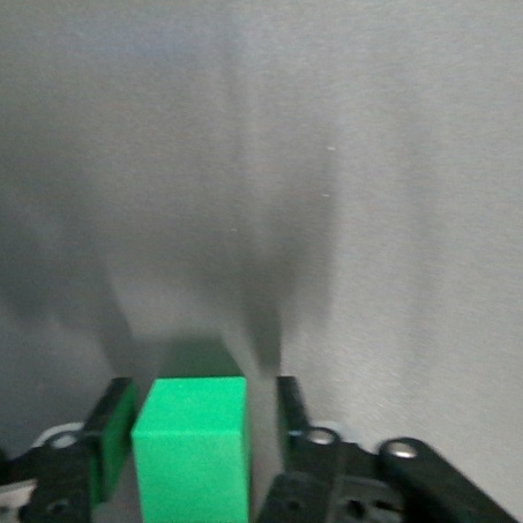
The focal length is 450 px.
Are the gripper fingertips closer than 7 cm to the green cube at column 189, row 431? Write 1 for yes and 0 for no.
1
